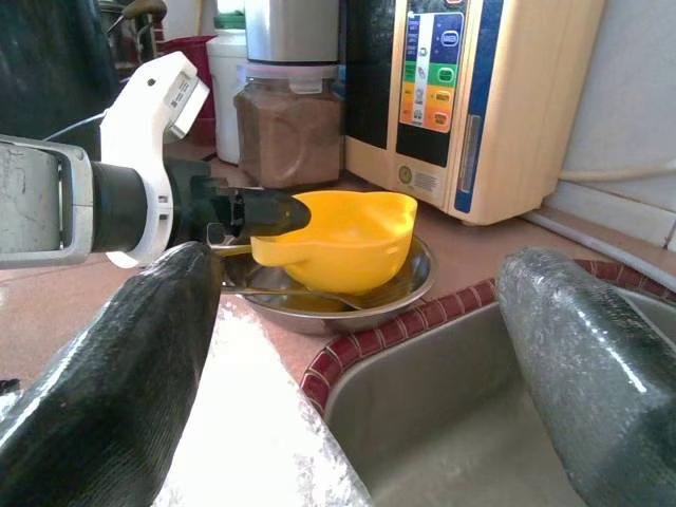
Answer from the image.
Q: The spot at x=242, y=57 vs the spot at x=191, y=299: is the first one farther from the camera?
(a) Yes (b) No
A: a
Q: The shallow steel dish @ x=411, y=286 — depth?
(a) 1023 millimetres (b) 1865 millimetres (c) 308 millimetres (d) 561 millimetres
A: c
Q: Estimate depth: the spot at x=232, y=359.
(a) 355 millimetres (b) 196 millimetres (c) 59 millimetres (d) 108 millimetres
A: b
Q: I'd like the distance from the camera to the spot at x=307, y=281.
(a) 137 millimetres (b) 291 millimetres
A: b
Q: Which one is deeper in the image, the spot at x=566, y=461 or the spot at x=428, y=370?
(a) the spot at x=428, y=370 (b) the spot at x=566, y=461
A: a
